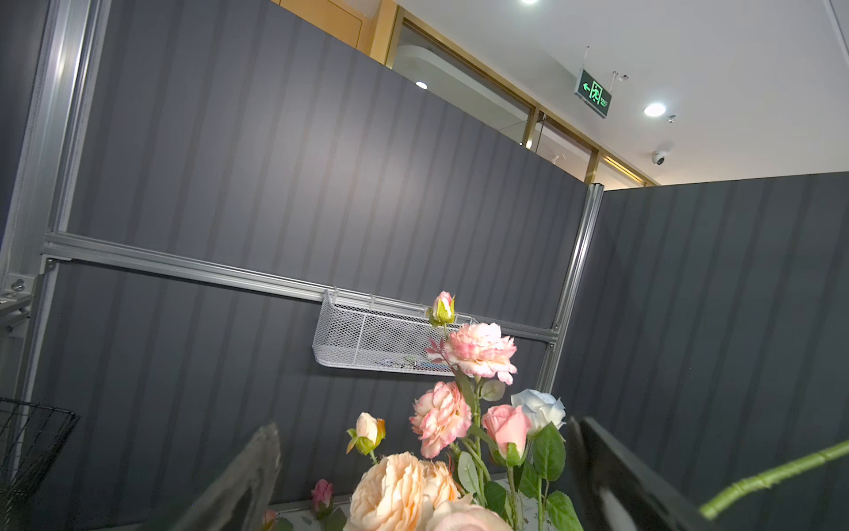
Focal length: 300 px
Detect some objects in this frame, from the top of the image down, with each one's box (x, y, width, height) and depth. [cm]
1. green exit sign: [575, 69, 37, 49], 191.9 cm
2. white metal mesh basket: [313, 291, 138, 84], 60.5 cm
3. pink flower: [427, 291, 29, 36], 32.3 cm
4. pink flower: [444, 323, 73, 62], 28.6 cm
5. pink flower: [409, 382, 62, 76], 29.0 cm
6. pink flower: [481, 404, 51, 54], 32.9 cm
7. peach flower: [344, 452, 81, 79], 22.0 cm
8. peach flower: [422, 461, 38, 47], 25.7 cm
9. pink flower: [312, 479, 21, 39], 65.8 cm

